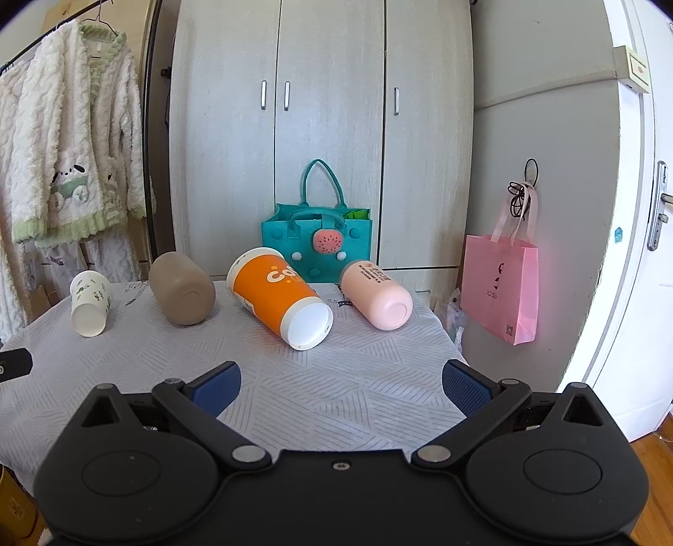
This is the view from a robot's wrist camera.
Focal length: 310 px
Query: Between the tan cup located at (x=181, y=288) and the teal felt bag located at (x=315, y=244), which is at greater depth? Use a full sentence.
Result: Checking the tan cup located at (x=181, y=288) against the teal felt bag located at (x=315, y=244), the farther from the camera turns out to be the teal felt bag.
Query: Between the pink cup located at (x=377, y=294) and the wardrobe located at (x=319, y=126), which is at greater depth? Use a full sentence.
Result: Checking the pink cup located at (x=377, y=294) against the wardrobe located at (x=319, y=126), the farther from the camera turns out to be the wardrobe.
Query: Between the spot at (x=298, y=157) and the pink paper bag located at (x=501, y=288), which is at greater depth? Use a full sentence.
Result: Checking the spot at (x=298, y=157) against the pink paper bag located at (x=501, y=288), the farther from the camera turns out to be the spot at (x=298, y=157).
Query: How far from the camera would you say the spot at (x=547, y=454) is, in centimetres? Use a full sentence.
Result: From the lens, the spot at (x=547, y=454) is about 4.9 cm away.
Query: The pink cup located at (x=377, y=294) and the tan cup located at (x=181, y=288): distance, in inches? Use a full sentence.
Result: Taking depth into account, the pink cup located at (x=377, y=294) and the tan cup located at (x=181, y=288) are 9.3 in apart.
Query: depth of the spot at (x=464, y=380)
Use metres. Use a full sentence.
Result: Relative to the camera, the spot at (x=464, y=380) sits at a depth of 0.108 m.
